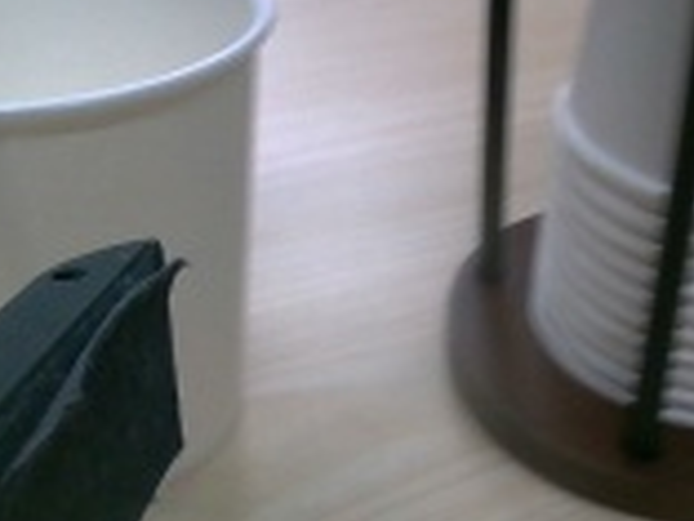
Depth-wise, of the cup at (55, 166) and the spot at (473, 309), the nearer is the cup at (55, 166).
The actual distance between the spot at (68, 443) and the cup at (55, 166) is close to 83 millimetres.
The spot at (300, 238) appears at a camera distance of 278 millimetres.
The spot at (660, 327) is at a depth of 173 millimetres.
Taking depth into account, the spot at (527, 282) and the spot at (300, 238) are 72 millimetres apart.
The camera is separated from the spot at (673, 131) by 153 millimetres.
